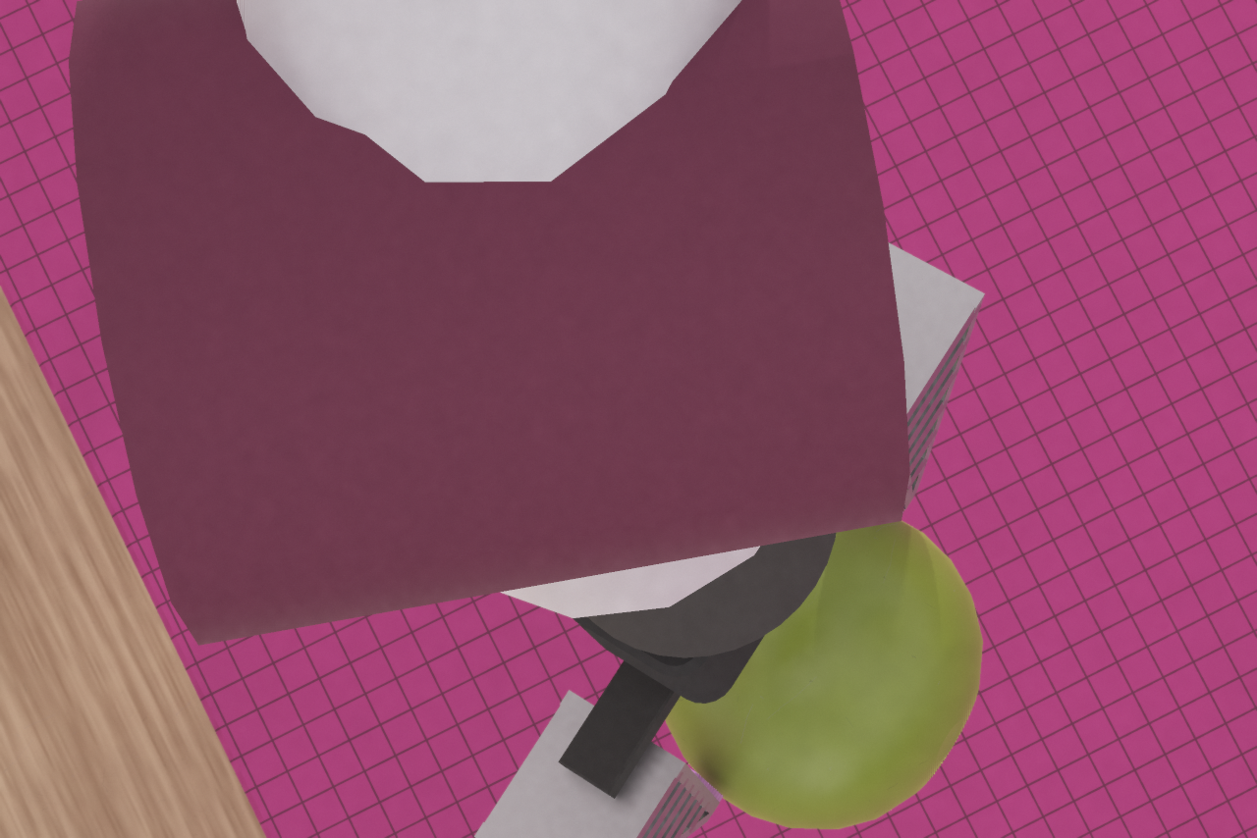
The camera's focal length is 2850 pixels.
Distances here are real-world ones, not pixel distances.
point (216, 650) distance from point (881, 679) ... 33.7 centimetres
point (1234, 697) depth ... 90.0 centimetres
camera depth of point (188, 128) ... 38.0 centimetres
